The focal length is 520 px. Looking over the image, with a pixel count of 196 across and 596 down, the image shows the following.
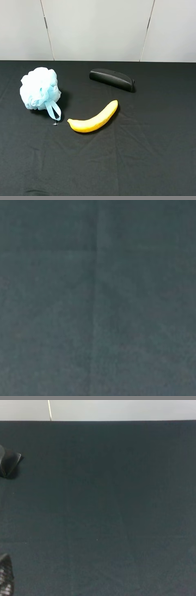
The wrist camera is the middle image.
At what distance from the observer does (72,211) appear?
0.413 meters

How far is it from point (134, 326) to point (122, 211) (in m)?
0.100

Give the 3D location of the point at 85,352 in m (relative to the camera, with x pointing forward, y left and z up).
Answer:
(0.358, 0.008, -0.037)

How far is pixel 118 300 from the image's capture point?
0.375 m

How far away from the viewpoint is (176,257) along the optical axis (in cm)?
39.1

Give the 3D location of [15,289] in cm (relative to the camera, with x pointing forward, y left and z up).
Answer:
(38.2, 5.9, 0.6)

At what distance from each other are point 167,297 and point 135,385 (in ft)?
0.227

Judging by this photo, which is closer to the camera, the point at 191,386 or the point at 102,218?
the point at 191,386

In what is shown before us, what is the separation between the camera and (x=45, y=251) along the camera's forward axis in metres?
0.396

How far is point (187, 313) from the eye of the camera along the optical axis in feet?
1.209

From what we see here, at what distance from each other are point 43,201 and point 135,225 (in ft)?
0.253

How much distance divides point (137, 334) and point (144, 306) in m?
0.022

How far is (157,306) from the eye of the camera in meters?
0.372

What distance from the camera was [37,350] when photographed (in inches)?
14.18

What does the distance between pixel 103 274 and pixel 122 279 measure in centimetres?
1.5

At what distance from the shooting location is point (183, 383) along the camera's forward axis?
1.135 feet

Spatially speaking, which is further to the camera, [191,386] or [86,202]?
[86,202]

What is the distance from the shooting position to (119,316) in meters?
0.370

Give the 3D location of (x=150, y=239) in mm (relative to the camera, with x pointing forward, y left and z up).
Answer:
(399, -40, 45)

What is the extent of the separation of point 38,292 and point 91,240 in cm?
5.9
